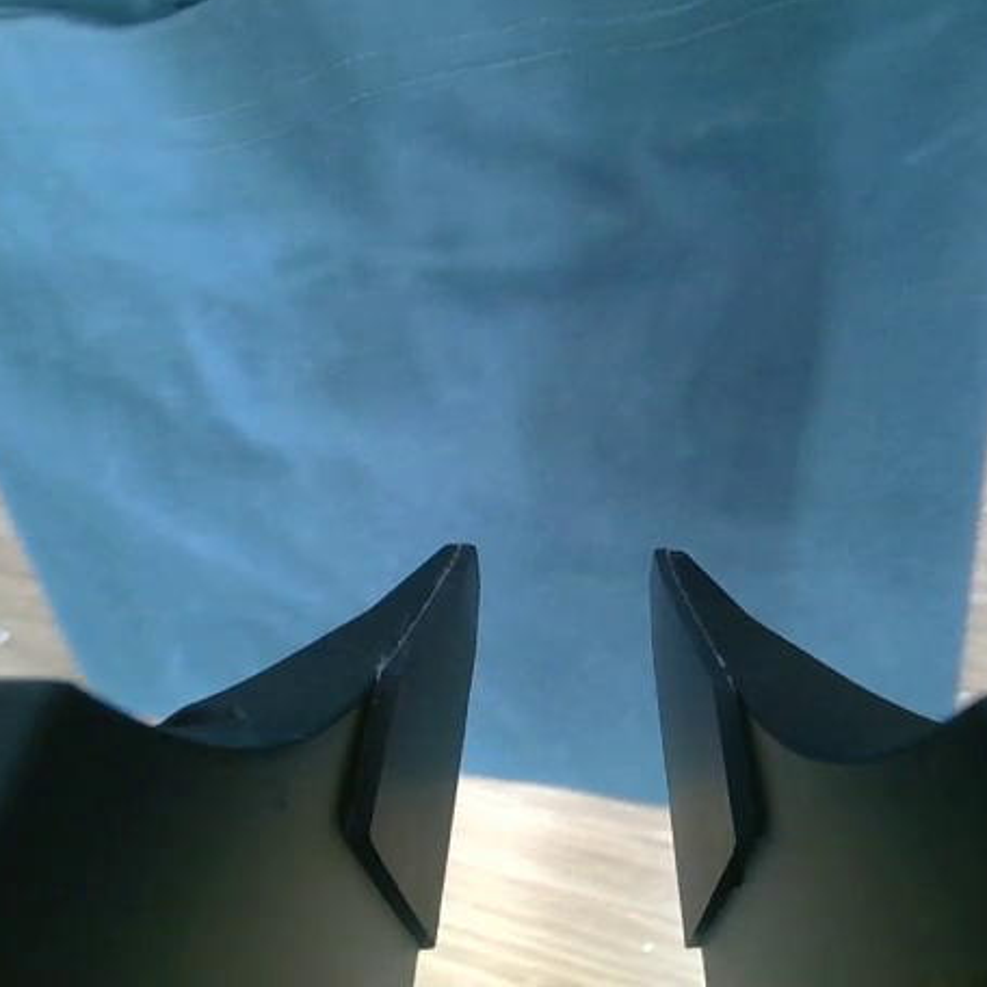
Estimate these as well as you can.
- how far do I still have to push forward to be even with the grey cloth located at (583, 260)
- About 2.0in
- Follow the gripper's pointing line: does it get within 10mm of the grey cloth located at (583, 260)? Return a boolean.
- False
